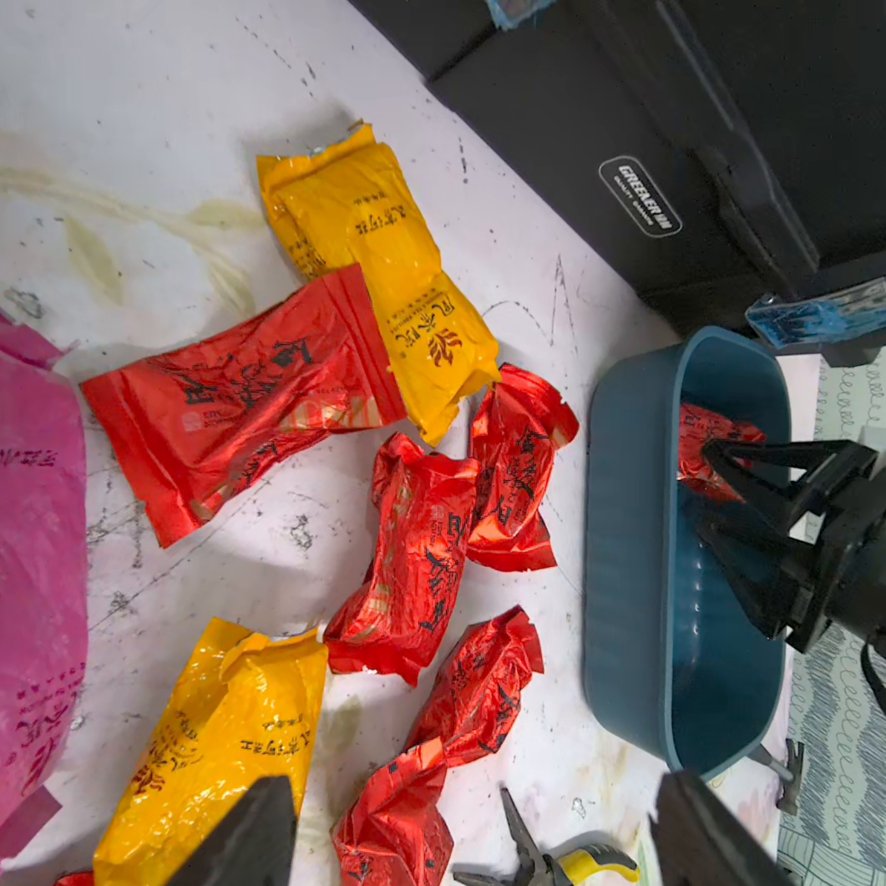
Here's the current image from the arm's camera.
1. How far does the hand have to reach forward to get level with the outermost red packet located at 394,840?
Roughly 7.3 cm ahead of the tips.
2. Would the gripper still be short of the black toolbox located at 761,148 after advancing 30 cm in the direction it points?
No.
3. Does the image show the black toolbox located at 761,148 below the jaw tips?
No.
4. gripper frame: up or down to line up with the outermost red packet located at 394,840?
Shift down.
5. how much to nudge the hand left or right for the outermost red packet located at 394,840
3.1 cm to the left or so.
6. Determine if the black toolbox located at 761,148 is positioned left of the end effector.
No.
